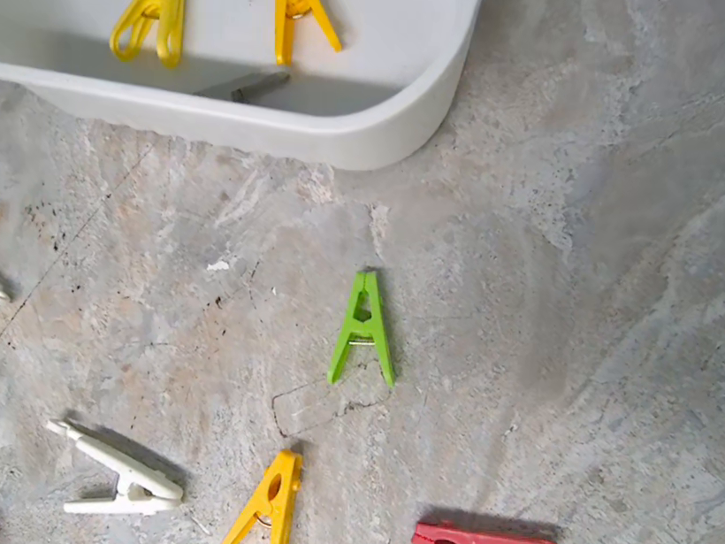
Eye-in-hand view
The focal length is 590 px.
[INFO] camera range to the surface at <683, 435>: 24.1 centimetres
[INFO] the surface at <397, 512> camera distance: 25.0 centimetres
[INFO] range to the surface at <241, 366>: 27.7 centimetres
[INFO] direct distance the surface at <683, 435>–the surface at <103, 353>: 26.5 centimetres
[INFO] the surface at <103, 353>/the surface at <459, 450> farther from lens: the surface at <103, 353>
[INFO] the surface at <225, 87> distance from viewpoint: 29.9 centimetres
